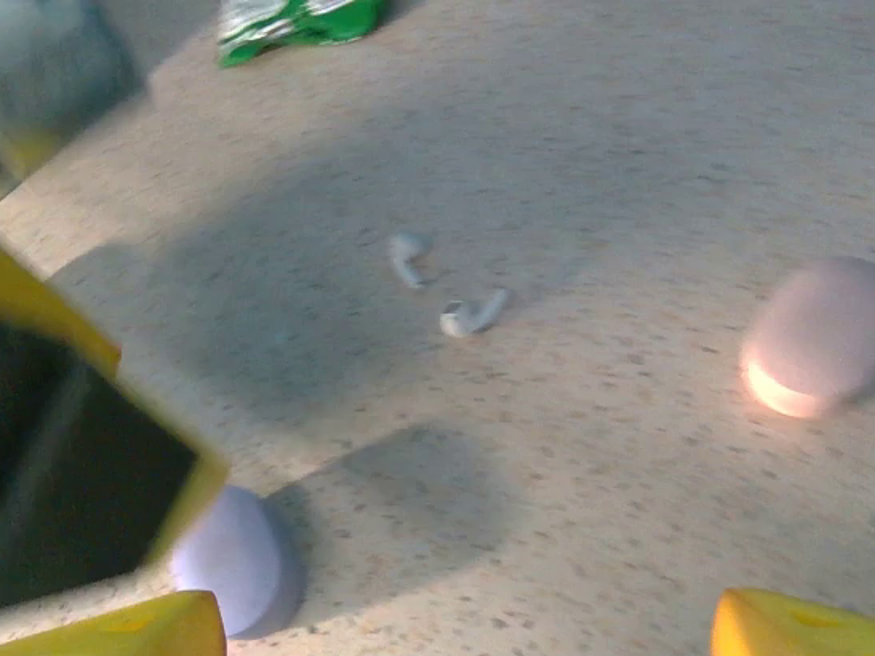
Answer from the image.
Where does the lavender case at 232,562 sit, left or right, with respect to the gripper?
left
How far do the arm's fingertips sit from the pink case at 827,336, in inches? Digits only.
7
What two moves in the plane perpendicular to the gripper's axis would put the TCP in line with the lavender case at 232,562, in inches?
3 left, 3 down
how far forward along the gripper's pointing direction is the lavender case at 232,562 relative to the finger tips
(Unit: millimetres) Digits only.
105
